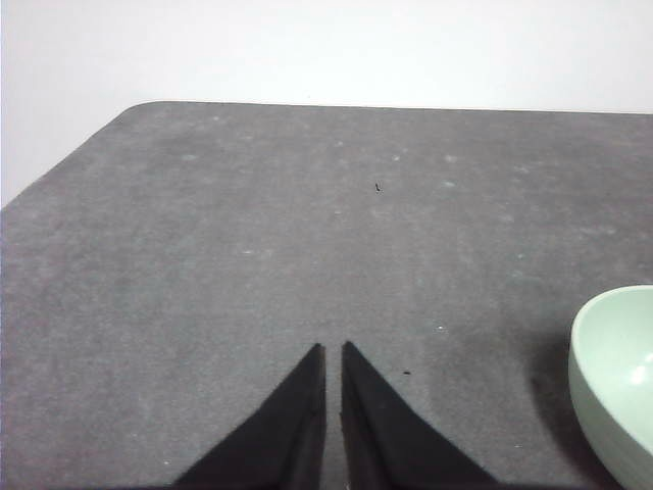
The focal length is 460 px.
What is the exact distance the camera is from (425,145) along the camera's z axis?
1.909 ft

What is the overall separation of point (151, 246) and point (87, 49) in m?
0.443

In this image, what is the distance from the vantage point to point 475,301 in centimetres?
32.8

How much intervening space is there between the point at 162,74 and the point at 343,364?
683 millimetres

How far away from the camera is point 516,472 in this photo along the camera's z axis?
8.77 inches

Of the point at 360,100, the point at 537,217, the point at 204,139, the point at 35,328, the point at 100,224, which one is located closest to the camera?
the point at 35,328

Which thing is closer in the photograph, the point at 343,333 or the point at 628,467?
the point at 628,467

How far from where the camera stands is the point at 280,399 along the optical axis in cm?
9.1

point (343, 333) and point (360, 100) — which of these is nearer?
point (343, 333)

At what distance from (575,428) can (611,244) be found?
21.0cm

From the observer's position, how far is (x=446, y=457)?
2.83 inches

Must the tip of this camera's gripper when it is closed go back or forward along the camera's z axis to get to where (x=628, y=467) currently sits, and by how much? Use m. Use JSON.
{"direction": "forward", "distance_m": 0.066}

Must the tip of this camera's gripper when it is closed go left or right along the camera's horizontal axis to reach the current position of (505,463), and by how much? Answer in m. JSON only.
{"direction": "right", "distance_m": 0.082}

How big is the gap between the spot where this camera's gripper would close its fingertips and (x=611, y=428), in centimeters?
13.9

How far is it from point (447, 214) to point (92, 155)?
1.302 feet

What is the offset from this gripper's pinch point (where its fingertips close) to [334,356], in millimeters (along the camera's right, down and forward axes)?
(-1, 38, 157)

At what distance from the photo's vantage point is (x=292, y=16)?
2.099 ft

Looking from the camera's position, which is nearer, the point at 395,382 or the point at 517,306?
the point at 395,382

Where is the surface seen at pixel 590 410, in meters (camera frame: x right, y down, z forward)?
(0.112, 0.072, 0.204)

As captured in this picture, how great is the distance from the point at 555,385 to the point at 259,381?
0.557ft

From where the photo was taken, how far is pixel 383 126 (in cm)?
63.8

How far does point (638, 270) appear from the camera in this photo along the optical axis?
1.204ft

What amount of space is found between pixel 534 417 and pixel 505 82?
573 millimetres

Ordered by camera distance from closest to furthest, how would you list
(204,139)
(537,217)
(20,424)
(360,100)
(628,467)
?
(628,467), (20,424), (537,217), (204,139), (360,100)

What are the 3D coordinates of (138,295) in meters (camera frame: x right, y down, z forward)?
(-0.136, 0.035, 0.323)

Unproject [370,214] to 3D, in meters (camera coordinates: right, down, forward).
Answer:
(0.034, -0.029, 0.428)

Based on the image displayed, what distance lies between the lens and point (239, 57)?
0.668 metres
